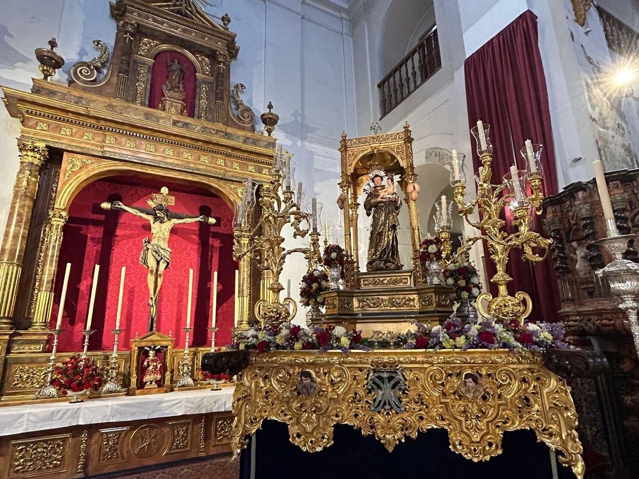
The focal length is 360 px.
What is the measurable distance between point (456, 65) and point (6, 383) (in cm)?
718

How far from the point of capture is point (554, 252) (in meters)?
3.30

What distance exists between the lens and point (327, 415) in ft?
6.77

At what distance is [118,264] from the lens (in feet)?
17.0

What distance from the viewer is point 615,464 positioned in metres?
2.66

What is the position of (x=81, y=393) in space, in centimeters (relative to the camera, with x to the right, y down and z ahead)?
(-259, 167, 393)

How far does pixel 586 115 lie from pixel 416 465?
4.02m

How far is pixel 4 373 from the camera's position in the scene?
4.01m

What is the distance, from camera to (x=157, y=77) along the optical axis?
5975 millimetres

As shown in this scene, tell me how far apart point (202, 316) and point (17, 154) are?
328cm

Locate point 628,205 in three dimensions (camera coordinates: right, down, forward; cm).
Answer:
(239, -26, 282)

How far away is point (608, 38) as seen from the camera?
16.6 feet

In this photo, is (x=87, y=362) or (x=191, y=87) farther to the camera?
(x=191, y=87)

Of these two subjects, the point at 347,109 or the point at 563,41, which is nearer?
the point at 563,41

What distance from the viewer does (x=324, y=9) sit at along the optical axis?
8.50 metres

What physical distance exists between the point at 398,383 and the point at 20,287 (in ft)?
15.1

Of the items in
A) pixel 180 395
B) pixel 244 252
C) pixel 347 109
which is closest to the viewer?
pixel 244 252

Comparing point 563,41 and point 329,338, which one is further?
point 563,41

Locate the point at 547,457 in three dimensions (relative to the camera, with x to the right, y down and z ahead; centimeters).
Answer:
(116, 110, 185)

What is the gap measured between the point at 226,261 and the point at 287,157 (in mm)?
3171

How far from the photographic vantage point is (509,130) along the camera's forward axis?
4.50 m

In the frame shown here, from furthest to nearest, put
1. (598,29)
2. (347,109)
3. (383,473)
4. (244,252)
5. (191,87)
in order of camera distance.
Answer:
(347,109), (191,87), (598,29), (244,252), (383,473)

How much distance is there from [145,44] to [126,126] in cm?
183
